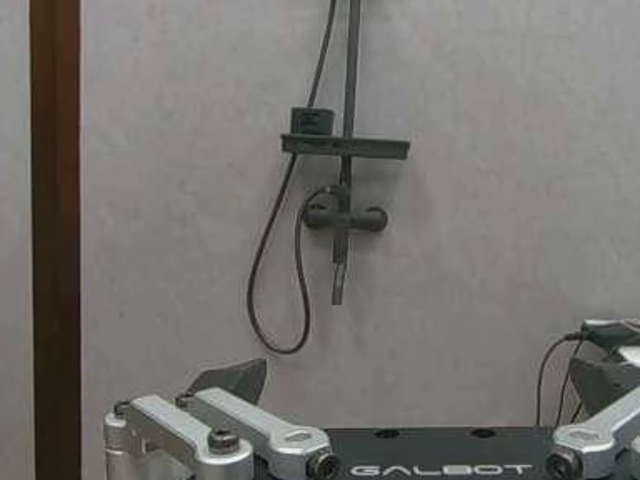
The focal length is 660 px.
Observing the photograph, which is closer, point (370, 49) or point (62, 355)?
point (62, 355)

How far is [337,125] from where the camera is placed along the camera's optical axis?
4.962 ft

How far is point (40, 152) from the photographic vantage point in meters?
0.738

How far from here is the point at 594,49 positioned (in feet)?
4.696

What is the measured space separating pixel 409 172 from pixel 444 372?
0.488 m

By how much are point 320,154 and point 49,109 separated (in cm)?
74.1

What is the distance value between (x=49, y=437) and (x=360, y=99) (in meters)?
0.994

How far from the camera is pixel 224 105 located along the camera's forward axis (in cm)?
154.8

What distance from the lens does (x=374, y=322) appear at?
1.573m

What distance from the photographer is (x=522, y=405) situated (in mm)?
1553

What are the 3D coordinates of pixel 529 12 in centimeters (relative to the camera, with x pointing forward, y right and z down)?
(143.9, 47.7, -52.0)

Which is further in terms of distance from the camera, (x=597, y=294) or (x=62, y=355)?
(x=597, y=294)

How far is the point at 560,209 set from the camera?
148.7 cm

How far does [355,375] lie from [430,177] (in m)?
0.510

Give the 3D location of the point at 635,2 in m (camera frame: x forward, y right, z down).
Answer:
(1.407, 0.717, -0.541)

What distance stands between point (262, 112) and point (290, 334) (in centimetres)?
53.0

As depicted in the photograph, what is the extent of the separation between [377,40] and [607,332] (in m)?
0.812

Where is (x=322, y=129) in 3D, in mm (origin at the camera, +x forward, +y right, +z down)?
(1425, 8, -241)

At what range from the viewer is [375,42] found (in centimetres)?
149.0

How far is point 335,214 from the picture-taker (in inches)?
58.08

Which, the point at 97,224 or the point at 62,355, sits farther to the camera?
the point at 97,224
